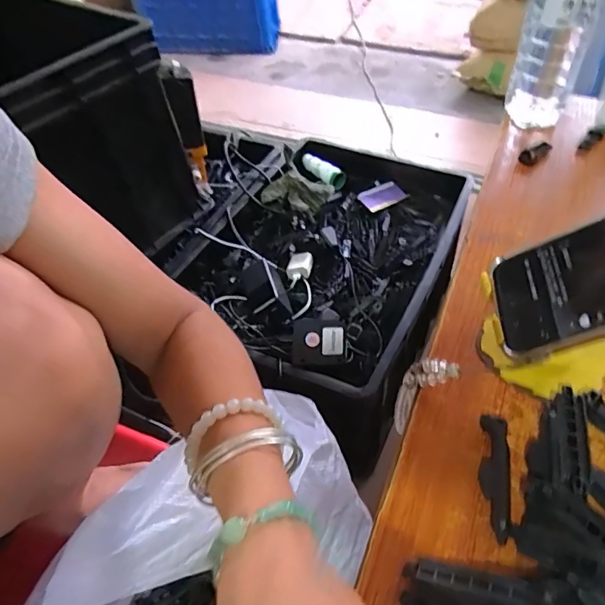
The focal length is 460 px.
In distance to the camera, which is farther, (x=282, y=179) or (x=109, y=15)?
(x=282, y=179)

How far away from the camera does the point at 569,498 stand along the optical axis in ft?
0.726

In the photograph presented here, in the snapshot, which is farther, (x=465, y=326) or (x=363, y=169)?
(x=363, y=169)

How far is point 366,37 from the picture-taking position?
2483 mm

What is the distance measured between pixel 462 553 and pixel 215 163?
3.457 feet

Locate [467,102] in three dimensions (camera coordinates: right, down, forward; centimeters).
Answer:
(69.3, -82.2, 189.8)

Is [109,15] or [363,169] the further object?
[363,169]

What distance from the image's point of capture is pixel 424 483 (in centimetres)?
26.1

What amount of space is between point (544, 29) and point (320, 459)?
477 mm

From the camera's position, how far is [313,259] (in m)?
0.903

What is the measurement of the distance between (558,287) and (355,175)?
2.950ft

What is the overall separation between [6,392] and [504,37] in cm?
196.9

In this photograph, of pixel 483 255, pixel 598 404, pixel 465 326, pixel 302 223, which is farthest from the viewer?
pixel 302 223

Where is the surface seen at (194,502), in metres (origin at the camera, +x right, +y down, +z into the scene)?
(-0.089, 0.172, 0.397)

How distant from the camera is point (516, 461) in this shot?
26.2 centimetres

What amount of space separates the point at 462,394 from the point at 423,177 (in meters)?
0.795

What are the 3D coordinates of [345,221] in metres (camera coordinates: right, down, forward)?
(0.099, -0.166, 0.983)

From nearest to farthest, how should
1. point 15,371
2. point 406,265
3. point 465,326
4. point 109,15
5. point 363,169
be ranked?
point 15,371, point 465,326, point 109,15, point 406,265, point 363,169

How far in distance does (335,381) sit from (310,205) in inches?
17.56

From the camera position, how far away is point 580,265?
0.858 ft

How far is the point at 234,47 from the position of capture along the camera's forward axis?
91.22 inches

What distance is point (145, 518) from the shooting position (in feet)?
1.215

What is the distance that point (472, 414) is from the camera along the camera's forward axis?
28.5 centimetres
